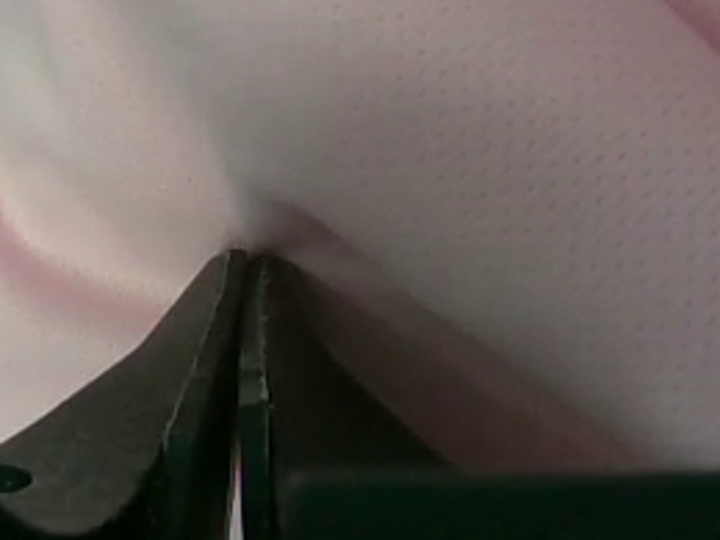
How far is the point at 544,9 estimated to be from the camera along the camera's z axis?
0.359 ft

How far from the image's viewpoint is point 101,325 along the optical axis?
0.161m

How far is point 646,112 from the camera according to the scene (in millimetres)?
109

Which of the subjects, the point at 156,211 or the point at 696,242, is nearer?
the point at 696,242

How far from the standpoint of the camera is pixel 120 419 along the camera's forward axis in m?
0.091

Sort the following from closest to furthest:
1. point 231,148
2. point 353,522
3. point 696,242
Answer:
point 353,522, point 696,242, point 231,148

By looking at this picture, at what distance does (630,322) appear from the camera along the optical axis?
0.378 ft

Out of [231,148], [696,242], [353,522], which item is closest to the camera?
[353,522]

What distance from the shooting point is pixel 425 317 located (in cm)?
13.2

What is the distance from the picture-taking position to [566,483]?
0.119ft

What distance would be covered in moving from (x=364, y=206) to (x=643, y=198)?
0.031 m

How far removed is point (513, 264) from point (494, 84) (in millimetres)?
20

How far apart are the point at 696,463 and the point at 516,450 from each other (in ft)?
0.076

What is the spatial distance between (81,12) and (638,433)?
83mm

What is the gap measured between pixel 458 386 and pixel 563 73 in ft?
0.144

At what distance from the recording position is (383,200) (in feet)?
0.401

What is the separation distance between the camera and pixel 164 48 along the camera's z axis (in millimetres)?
128

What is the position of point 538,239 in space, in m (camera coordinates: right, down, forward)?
(0.019, -0.003, 0.115)

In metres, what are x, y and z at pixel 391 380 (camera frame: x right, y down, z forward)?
(0.004, 0.014, 0.140)

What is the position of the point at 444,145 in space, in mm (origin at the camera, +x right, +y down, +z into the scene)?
(9, -13, 115)

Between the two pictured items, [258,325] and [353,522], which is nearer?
[353,522]
